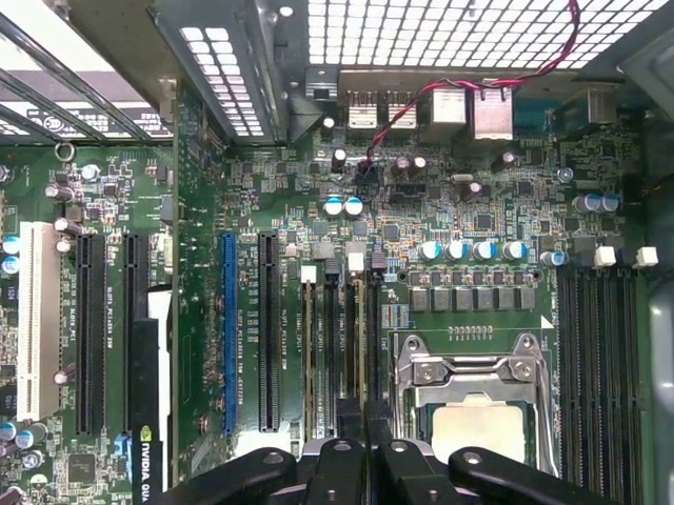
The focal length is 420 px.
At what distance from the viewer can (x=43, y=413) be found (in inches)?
7.04

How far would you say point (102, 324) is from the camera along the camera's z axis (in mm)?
192

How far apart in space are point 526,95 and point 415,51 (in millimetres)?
66

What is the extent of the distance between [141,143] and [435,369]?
0.17 metres

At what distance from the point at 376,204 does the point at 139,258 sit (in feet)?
0.37

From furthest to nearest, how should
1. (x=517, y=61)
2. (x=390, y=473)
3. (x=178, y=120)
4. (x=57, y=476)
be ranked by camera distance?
(x=57, y=476), (x=517, y=61), (x=178, y=120), (x=390, y=473)

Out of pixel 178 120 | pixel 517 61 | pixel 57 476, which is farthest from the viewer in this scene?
pixel 57 476

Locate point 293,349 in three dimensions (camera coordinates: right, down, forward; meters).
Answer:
(-0.020, 0.043, 0.196)

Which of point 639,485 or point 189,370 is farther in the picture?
point 639,485

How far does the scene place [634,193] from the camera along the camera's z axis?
20.7cm

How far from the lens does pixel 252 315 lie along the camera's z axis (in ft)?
0.64

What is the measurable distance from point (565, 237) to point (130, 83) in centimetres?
19.8

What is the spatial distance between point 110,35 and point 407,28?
0.09 meters

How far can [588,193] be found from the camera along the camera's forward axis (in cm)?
20.6

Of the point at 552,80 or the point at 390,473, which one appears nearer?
the point at 390,473

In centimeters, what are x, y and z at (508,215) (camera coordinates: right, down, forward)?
(8.4, -2.1, 20.3)

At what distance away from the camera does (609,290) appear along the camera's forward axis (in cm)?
20.0

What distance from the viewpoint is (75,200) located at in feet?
0.64

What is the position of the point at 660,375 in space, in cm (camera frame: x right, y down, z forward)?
(15.9, 5.7, 20.1)

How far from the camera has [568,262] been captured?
200mm

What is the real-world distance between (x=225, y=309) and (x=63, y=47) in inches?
4.42

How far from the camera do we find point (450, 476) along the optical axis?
0.306 ft
